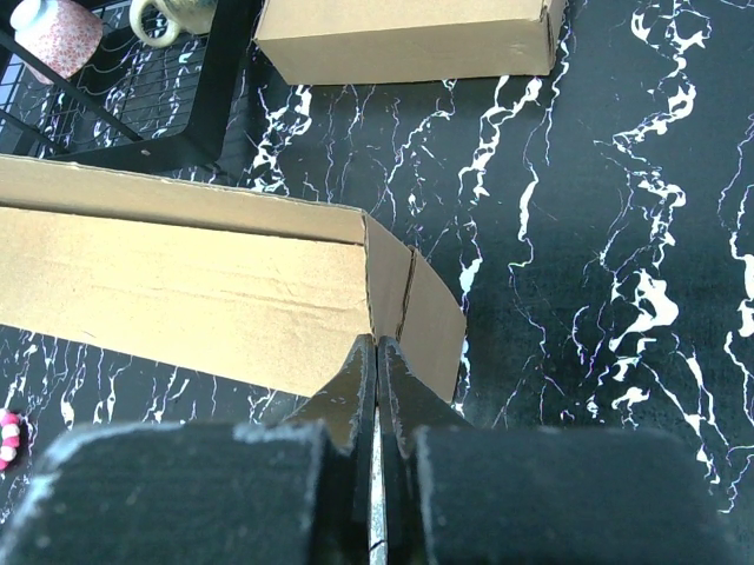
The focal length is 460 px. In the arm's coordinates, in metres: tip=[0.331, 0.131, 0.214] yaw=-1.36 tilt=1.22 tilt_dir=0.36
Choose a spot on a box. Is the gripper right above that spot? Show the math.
Box: at (318, 41)
Going straight down, the gripper lands at: (487, 396)
Gap right in the image ≈ -0.110 m
Gap up in the image ≈ 0.301 m
Image right, in the arm's axes = (cos(yaw), sin(yaw)) = (cos(-1.36), sin(-1.36)) = (0.209, -0.978)
Image up, in the arm's axes = (-sin(yaw), cos(yaw)) = (0.978, 0.209)
Move = gap right · image right + gap up · image up = -0.110 · (0.209, -0.978) + 0.301 · (0.978, 0.209) = (0.271, 0.170) m
New position = tip + move = (0.331, 0.131) + (0.271, 0.170) = (0.602, 0.301) m
Length of the move = √(0.271² + 0.170²) = 0.320 m
Lined up (within 0.02 m)? 0.320 ≥ 0.02, so no
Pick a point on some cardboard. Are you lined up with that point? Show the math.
Cardboard: at (242, 285)
Going straight down, the gripper lands at: (487, 396)
Gap right in the image ≈ -0.077 m
Gap up in the image ≈ 0.039 m
Image right, in the arm's axes = (cos(yaw), sin(yaw)) = (cos(-1.36), sin(-1.36)) = (0.209, -0.978)
Image up, in the arm's axes = (-sin(yaw), cos(yaw)) = (0.978, 0.209)
Move = gap right · image right + gap up · image up = -0.077 · (0.209, -0.978) + 0.039 · (0.978, 0.209) = (0.022, 0.083) m
New position = tip + move = (0.331, 0.131) + (0.022, 0.083) = (0.353, 0.214) m
Length of the move = √(0.022² + 0.083²) = 0.086 m
Lined up (within 0.02 m)? 0.086 ≥ 0.02, so no
